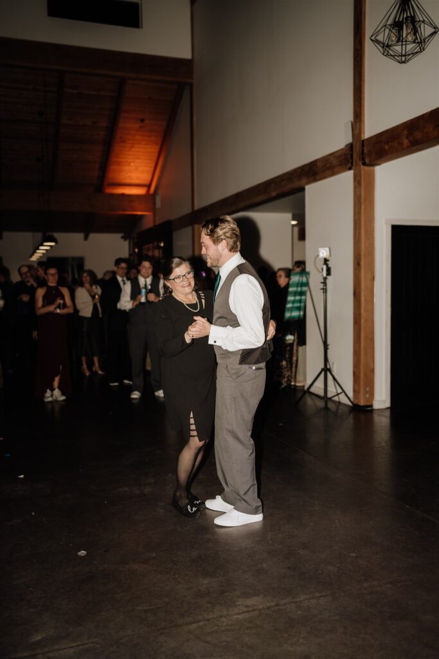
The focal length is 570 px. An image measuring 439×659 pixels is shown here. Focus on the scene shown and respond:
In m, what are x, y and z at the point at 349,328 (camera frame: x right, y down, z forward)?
(1.33, -0.01, 5.81)

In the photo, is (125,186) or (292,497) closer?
(292,497)

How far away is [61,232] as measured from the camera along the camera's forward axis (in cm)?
1486

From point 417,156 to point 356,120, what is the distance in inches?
31.0

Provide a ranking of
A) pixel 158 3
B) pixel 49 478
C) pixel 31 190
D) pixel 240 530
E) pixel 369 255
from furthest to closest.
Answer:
pixel 31 190
pixel 158 3
pixel 369 255
pixel 49 478
pixel 240 530

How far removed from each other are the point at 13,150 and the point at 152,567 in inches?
418

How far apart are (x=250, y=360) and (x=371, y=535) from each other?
43.0 inches

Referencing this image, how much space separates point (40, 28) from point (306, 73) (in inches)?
210

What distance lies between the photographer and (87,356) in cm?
846

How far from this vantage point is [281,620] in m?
2.15

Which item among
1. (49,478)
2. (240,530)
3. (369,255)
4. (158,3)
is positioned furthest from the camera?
(158,3)

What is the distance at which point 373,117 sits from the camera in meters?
5.22

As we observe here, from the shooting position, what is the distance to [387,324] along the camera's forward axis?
18.6 ft

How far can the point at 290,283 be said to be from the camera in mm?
6520

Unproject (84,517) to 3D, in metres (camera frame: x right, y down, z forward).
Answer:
(-0.76, 1.05, 3.17)

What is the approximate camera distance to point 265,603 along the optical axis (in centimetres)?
226

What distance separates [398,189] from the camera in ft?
18.3

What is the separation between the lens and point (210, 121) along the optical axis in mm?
9414

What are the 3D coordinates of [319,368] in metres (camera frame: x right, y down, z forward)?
(1.13, 0.44, 6.40)

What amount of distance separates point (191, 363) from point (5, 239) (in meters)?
12.9

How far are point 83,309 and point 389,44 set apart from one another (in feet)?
17.5

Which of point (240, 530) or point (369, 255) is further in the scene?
point (369, 255)

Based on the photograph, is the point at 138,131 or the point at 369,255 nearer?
the point at 369,255
